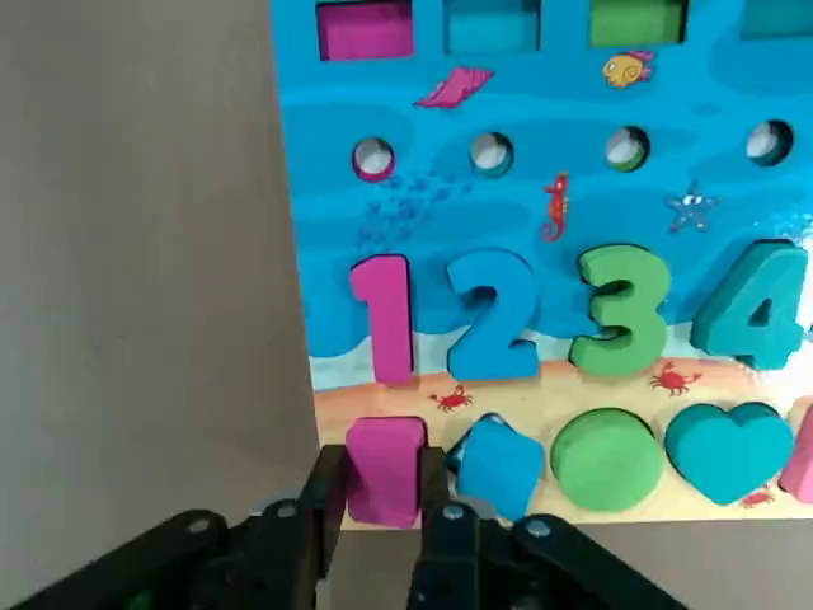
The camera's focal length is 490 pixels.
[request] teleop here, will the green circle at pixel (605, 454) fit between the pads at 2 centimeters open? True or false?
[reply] False
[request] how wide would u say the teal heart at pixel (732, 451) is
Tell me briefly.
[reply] 3.5 centimeters, roughly.
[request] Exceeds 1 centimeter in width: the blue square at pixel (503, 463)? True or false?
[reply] True
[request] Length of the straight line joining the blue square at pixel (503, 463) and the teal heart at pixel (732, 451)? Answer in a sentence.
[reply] It comes to 7.5 centimeters.
